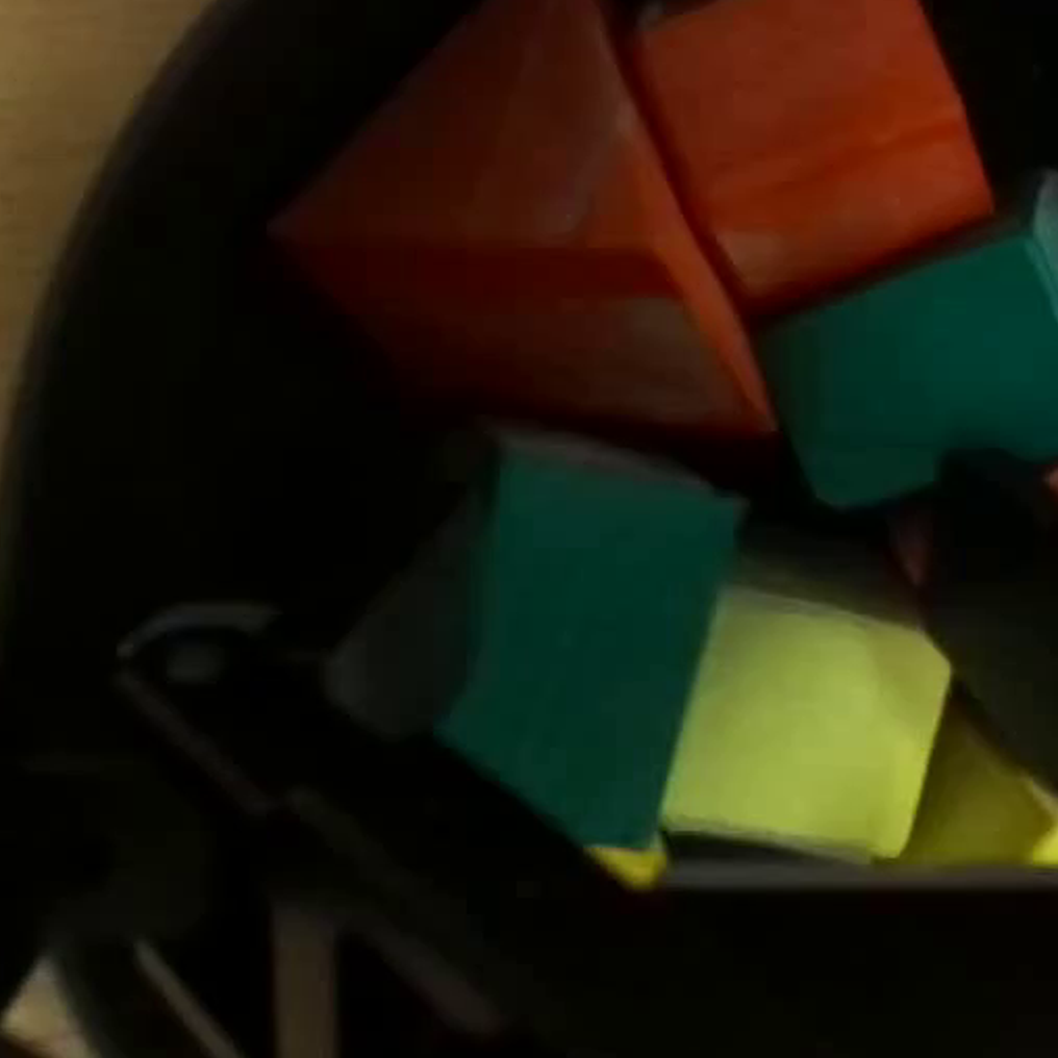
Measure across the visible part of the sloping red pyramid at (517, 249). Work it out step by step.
Actual span: about 3.6 cm
Opposite edges: (353, 320), (671, 183)
Apparent span = sqrt((671 - 353)^2 + (320 - 183)^2) = 346 px
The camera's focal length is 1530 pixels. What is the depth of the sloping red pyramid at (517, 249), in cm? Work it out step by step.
Distance = focal length * actual span / apparent span = 1530 * 3.6 / 346 = 15.9 cm
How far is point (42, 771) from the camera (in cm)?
11.0
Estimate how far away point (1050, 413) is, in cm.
15.8
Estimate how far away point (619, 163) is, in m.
0.146
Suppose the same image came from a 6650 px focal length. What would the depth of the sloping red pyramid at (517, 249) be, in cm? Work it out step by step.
Distance = focal length * actual span / apparent span = 6650 * 3.6 / 346 = 69.2 cm
